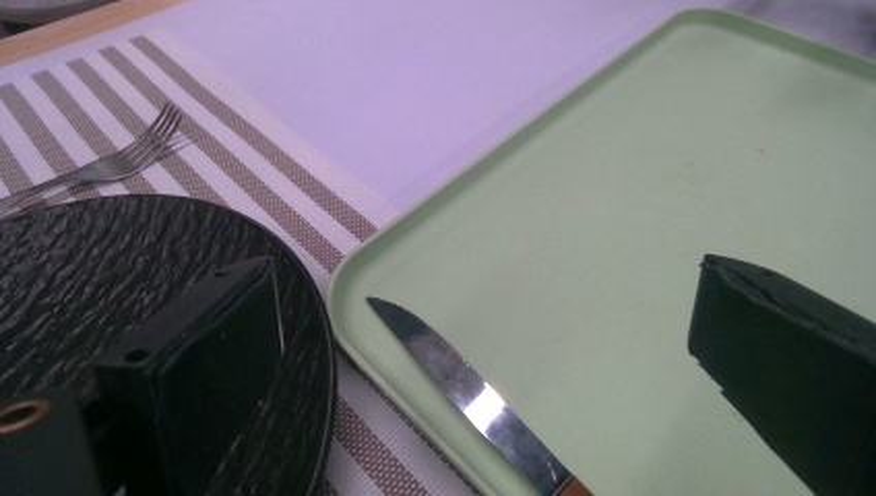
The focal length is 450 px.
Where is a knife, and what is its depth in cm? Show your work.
Position in the image: (465, 389)
Edges: (461, 413), (488, 387)
Apparent size = √((488 - 461)² + (413 - 387)²) = 37 px
Real size ≈ 1.5 cm
Distance from the camera = focal length · real size / apparent size = 450 · 1.5 / 37 = 18.2 cm
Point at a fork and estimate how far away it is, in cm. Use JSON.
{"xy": [116, 166], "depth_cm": 25.6}
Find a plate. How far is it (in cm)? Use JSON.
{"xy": [104, 255], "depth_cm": 20.1}
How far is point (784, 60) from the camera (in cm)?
32.4
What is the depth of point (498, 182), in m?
0.248
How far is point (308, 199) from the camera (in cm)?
24.4
